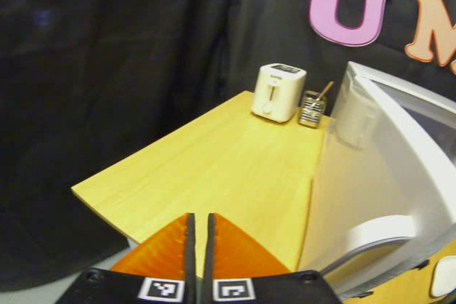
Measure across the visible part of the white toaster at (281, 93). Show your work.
Real size ≈ 12.9 cm
Edge pixels: (255, 87), (299, 98)
Apparent size = √((299 − 255)² + (98 − 87)²) = 45 px
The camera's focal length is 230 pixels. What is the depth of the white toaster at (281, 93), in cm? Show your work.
Depth = focal length × real size / apparent size = 230 × 12.9 / 45 = 65.9 cm
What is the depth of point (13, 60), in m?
0.316
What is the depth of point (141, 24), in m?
0.533
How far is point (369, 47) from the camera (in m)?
0.607
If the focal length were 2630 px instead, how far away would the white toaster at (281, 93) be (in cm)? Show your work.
Depth = focal length × real size / apparent size = 2630 × 12.9 / 45 = 753.9 cm
